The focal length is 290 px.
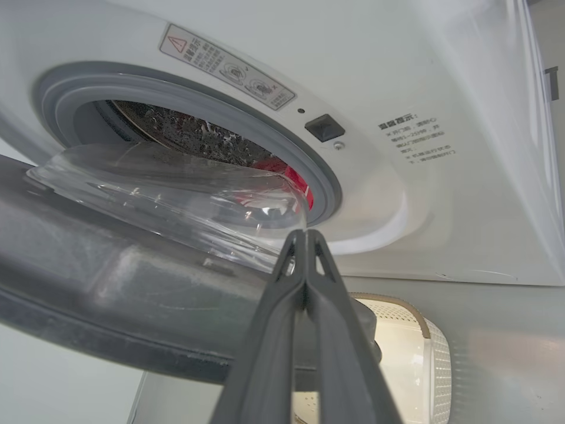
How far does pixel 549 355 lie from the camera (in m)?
0.382

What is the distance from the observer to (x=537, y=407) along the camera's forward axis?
364 mm

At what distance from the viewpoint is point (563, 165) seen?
0.485 metres

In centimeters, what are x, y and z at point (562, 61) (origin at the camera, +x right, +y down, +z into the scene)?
(59.5, -32.0, 56.7)

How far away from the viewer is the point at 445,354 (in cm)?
45.3

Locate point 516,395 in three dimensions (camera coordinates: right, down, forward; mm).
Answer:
(329, 259, 383)

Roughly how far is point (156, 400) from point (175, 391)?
3.91 inches

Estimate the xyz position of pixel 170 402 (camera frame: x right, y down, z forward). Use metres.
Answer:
(-0.316, 0.540, 0.823)

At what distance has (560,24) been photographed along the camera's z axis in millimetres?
495

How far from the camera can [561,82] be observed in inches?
21.73

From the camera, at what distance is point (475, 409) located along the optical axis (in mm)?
405

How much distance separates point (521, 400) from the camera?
1.239ft

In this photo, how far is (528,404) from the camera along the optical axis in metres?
0.371
